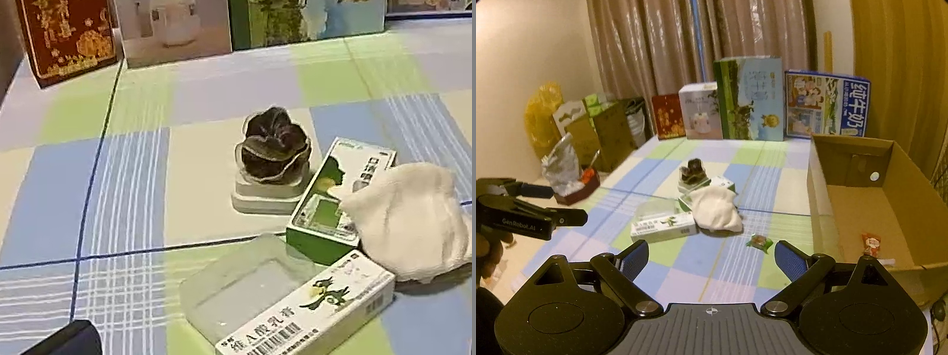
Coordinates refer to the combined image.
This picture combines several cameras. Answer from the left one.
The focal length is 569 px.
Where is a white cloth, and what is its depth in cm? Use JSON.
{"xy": [413, 223], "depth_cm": 38.3}
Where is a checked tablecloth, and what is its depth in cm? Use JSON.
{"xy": [128, 177], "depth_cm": 50.9}
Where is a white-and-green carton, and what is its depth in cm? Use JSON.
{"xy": [307, 341], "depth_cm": 33.6}
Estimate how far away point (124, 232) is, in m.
0.453
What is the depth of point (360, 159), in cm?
46.3
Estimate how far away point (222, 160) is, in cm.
52.3
